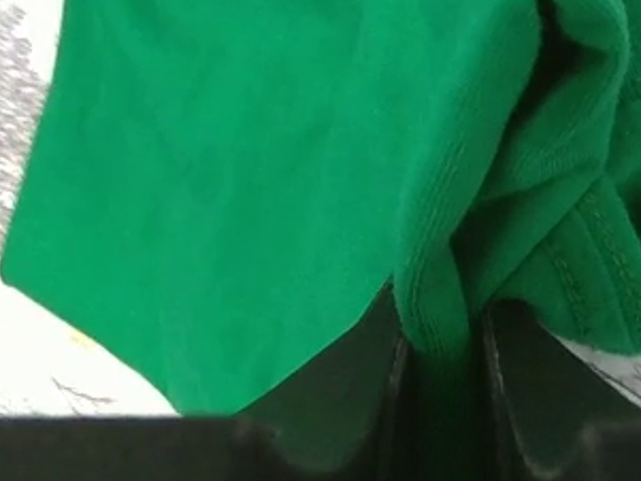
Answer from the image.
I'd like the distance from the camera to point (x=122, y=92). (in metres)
0.259
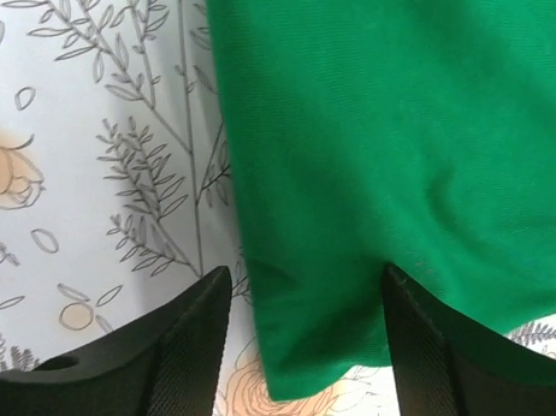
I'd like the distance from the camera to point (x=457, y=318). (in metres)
0.097
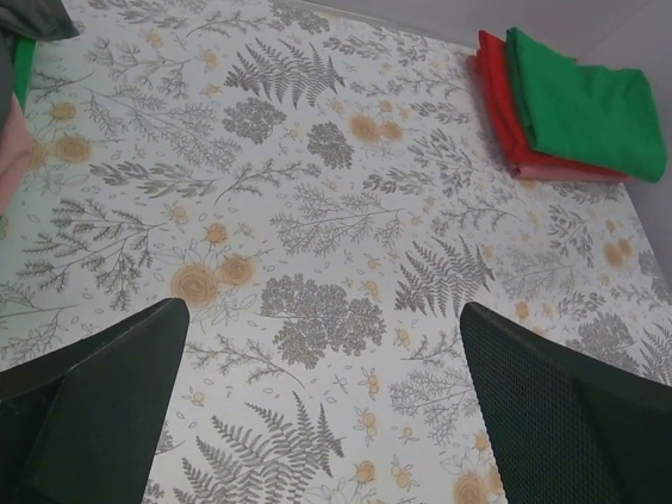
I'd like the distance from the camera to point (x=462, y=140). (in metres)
0.642
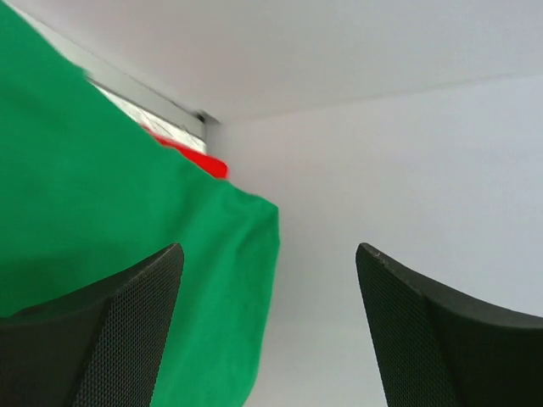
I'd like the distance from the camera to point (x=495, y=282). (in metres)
0.296
